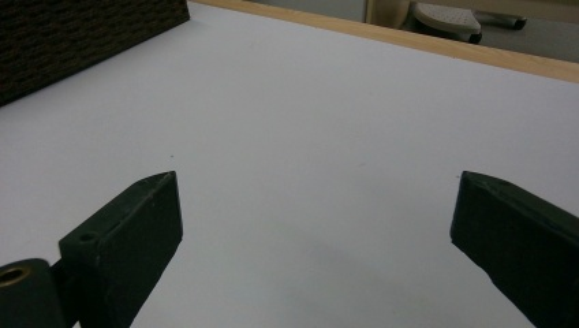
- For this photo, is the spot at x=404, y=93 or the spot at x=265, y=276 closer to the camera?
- the spot at x=265, y=276
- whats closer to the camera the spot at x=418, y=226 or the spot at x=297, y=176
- the spot at x=418, y=226
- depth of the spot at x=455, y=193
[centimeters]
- 22 cm
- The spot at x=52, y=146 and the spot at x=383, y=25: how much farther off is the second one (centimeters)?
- 125 cm
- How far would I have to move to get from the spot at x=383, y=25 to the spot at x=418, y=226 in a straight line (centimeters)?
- 160 cm
